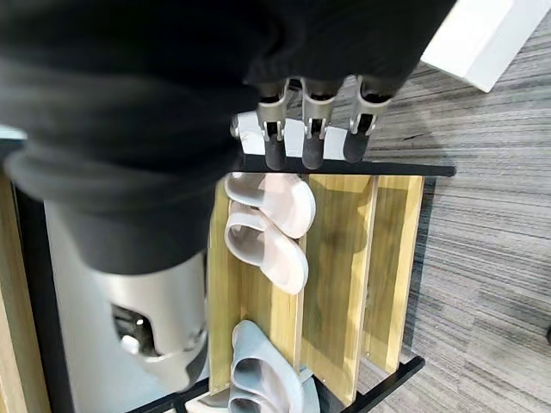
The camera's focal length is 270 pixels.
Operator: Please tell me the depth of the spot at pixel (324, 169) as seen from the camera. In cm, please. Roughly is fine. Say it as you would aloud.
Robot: Forty-two centimetres
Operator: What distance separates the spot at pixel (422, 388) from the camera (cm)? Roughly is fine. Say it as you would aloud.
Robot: Seventy-five centimetres
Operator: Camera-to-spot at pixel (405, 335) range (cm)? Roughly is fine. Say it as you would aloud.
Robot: Seventy-eight centimetres
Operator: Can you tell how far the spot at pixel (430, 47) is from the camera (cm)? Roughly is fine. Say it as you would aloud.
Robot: Fifty-four centimetres
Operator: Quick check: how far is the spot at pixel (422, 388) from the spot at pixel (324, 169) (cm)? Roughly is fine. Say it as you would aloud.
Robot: Seventy-three centimetres
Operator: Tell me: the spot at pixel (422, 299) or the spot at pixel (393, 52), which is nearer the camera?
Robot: The spot at pixel (393, 52)
